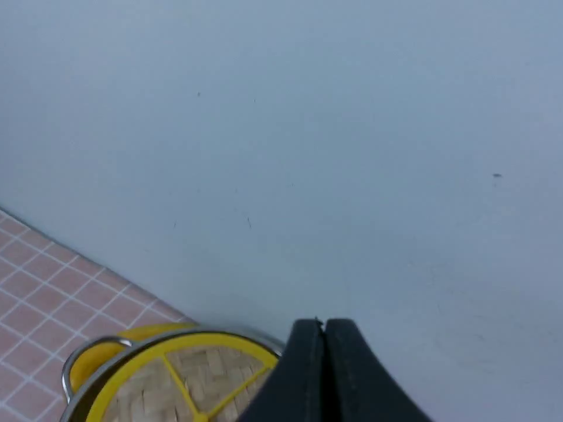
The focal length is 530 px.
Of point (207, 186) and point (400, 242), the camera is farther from point (207, 186).
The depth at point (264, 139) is 15 in.
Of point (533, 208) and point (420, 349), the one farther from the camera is point (420, 349).
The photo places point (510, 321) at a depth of 13 in.
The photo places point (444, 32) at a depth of 10 in.
